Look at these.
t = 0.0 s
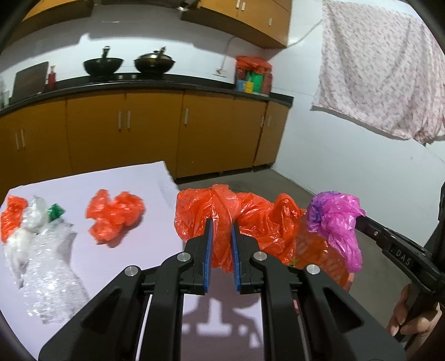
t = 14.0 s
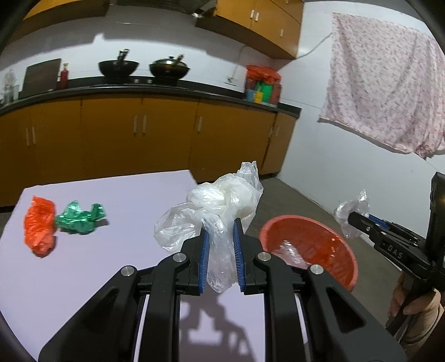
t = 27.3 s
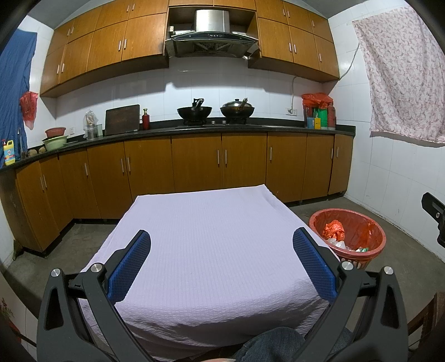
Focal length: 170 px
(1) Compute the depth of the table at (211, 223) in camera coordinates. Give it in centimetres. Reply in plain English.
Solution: The z-distance from the camera to the table at (211, 223) is 49.9 cm.
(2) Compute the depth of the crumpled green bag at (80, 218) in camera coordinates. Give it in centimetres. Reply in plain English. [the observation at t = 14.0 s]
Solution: In camera coordinates, the crumpled green bag at (80, 218) has a depth of 23.2 cm.
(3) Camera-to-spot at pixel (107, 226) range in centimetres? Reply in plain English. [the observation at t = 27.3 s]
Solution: The photo places the spot at pixel (107, 226) at a depth of 128.4 cm.
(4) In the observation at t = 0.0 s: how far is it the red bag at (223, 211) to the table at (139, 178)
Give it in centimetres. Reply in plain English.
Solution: The red bag at (223, 211) and the table at (139, 178) are 36.4 cm apart.
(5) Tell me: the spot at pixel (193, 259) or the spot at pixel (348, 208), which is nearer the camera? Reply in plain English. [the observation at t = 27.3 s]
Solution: The spot at pixel (193, 259) and the spot at pixel (348, 208) differ in depth, and the closer of them is the spot at pixel (193, 259).
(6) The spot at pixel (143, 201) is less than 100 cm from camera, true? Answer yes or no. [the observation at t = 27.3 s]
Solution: Yes
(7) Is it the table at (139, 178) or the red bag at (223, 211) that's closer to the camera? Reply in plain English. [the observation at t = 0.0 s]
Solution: Of the table at (139, 178) and the red bag at (223, 211), nearest the camera position is the red bag.
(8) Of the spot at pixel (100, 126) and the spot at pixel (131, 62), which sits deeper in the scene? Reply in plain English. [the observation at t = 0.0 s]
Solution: Of the spot at pixel (100, 126) and the spot at pixel (131, 62), the camera is farther from the spot at pixel (131, 62).
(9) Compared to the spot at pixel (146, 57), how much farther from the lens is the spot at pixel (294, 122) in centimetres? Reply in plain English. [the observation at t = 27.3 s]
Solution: Subtracting the depth of the spot at pixel (146, 57) from that of the spot at pixel (294, 122) gives 78.7 cm.
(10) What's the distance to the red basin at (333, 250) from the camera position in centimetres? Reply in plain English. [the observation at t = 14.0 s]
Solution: Seen from the camera, the red basin at (333, 250) lies at a depth of 38.6 cm.
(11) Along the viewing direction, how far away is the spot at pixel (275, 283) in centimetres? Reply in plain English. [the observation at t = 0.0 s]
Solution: The distance between the lens and the spot at pixel (275, 283) is 5.7 cm.
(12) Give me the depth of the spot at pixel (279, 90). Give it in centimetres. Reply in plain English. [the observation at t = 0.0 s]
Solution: From the look of it, the spot at pixel (279, 90) is 165.8 cm from the camera.
